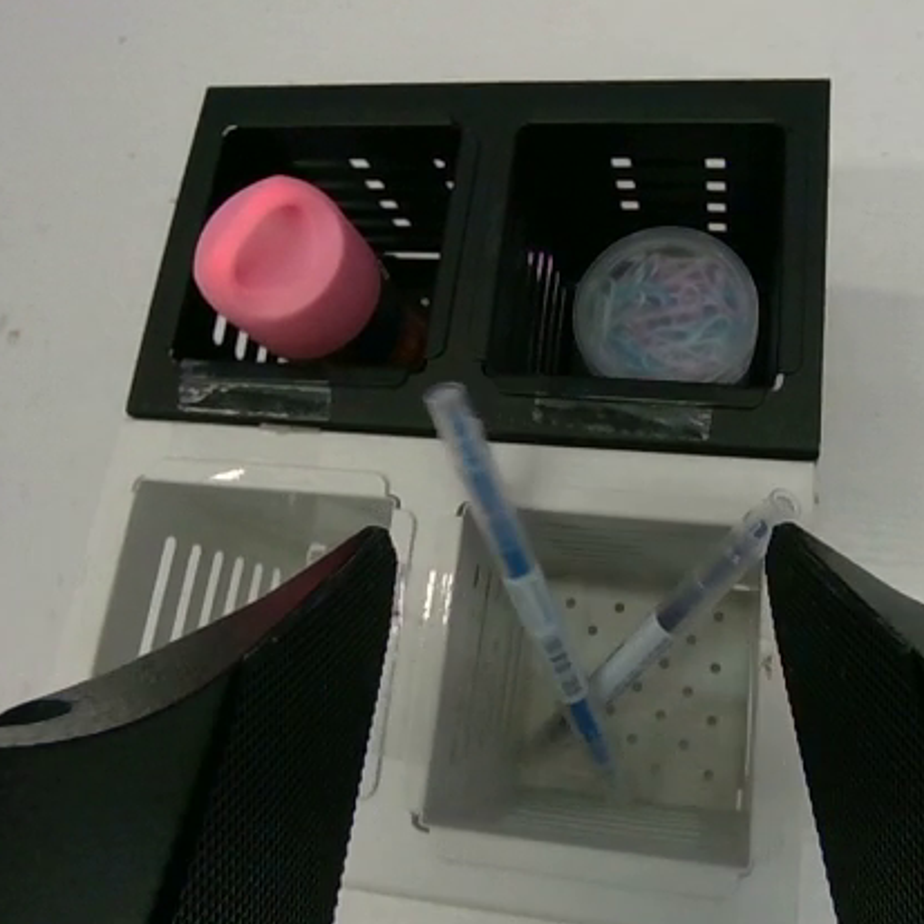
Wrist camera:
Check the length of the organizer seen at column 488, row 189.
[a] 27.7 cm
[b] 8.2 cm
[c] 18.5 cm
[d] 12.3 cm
c
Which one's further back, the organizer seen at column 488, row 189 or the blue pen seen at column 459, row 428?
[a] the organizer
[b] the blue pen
a
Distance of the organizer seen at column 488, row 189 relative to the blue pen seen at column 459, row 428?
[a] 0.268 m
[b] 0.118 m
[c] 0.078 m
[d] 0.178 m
c
